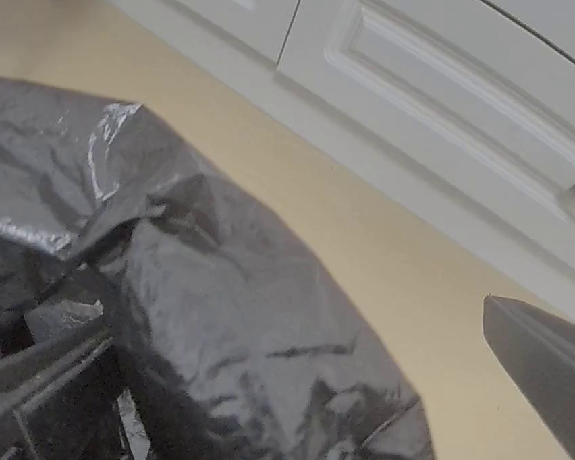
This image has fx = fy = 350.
In three-dimensional space, how far apart are the spot at pixel (226, 9) and the spot at pixel (326, 150)?
(A) 2193 millimetres
(B) 1017 millimetres
(C) 471 millimetres
(D) 218 millimetres

D

is the spot at pixel (495, 380) more distant from the lens than the spot at pixel (540, 82)
(A) Yes
(B) No

A

Depth reading at the spot at pixel (556, 28)?
(A) 204 millimetres
(B) 289 millimetres
(C) 144 millimetres

A

Length of the straight line joining the spot at pixel (540, 82) and the spot at pixel (347, 110)?
(A) 204 millimetres
(B) 139 millimetres
(C) 301 millimetres
(D) 94 millimetres

A

